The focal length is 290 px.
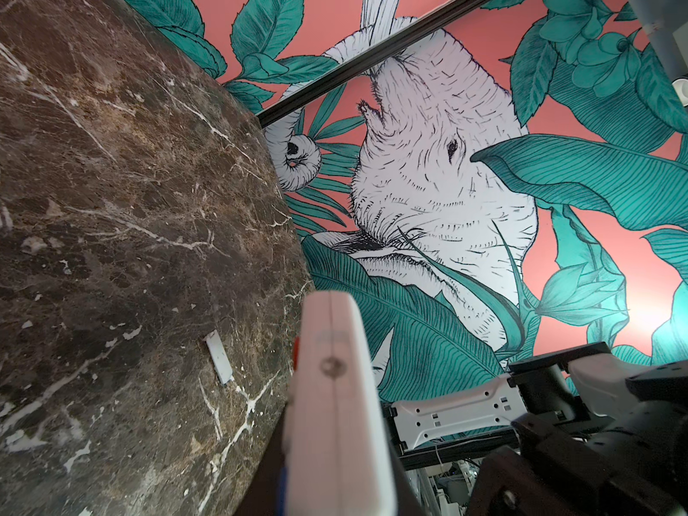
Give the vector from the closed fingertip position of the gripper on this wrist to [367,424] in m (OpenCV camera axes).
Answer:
(0.011, -0.021, -0.044)

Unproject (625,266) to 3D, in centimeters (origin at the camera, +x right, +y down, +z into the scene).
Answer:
(65.7, 1.7, 72.4)

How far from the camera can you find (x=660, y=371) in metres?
0.233

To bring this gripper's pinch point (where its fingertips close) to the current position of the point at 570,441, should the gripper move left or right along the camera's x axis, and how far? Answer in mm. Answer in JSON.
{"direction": "right", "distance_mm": 121}

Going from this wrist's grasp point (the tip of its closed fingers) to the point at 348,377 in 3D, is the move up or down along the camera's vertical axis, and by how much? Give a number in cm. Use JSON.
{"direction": "up", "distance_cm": 2.6}

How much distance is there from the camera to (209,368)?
1.133 ft

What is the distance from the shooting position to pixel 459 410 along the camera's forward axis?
479 millimetres

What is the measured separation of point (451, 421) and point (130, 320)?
0.470 metres

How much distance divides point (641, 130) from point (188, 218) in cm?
97.6

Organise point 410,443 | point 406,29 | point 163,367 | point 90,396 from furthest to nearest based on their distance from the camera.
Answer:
point 406,29
point 410,443
point 163,367
point 90,396

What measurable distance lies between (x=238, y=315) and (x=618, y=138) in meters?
0.915

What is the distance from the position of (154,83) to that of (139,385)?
40.7 cm

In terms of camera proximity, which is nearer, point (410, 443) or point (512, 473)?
point (512, 473)

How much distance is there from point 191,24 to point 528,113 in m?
0.796

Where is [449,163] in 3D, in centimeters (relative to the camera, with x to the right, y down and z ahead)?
(28.1, -24.1, 79.7)

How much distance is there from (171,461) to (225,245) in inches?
10.89

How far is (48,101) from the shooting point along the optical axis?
0.837 ft

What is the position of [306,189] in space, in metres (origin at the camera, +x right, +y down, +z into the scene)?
(-0.120, -0.199, 0.882)

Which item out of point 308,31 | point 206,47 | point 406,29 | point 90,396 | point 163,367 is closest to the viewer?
point 90,396

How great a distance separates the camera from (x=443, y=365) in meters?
0.823

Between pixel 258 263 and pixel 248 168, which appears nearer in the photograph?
pixel 258 263

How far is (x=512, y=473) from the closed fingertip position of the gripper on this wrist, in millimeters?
127

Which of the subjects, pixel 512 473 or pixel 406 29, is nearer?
pixel 512 473

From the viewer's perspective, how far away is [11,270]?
19.4cm

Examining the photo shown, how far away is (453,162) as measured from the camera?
0.794 meters

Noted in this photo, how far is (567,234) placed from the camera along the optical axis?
74.5cm

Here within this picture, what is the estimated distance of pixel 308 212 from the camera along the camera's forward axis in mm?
883
